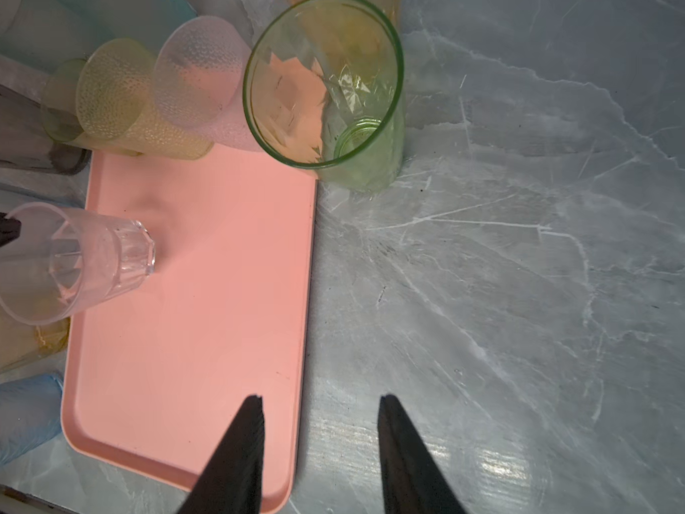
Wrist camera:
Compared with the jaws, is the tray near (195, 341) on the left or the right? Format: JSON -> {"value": "left"}
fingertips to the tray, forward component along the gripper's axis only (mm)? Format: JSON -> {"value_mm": 183}
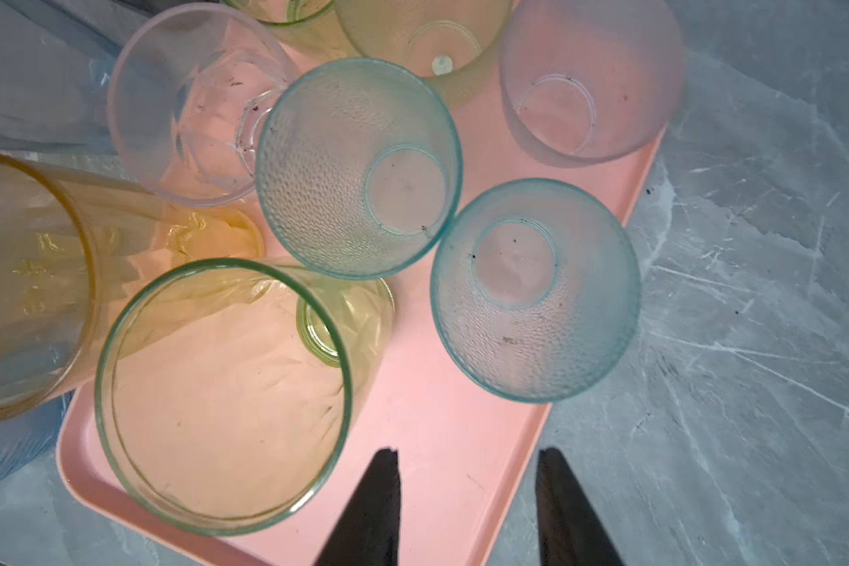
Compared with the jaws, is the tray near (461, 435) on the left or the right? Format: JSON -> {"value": "left"}
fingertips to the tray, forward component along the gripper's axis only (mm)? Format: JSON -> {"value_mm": 133}
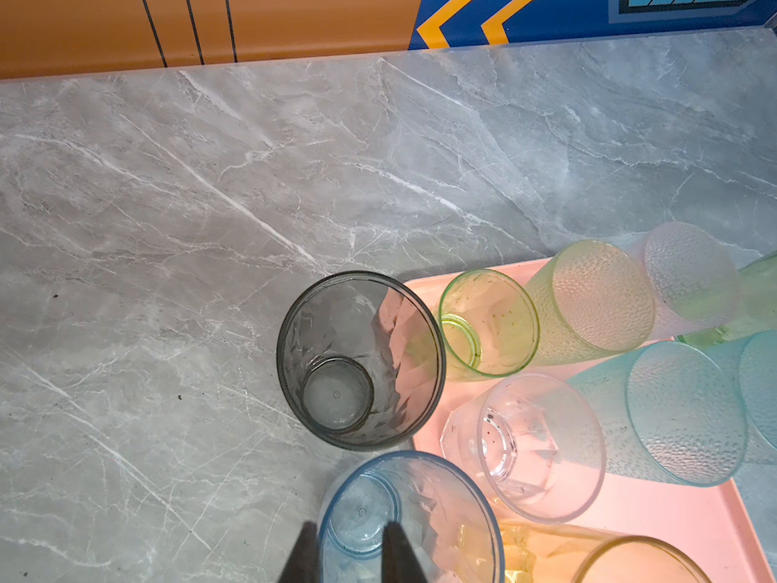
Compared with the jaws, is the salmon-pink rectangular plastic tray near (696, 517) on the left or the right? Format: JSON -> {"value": "right"}
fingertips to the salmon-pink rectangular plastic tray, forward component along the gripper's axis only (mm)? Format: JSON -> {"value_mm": 162}
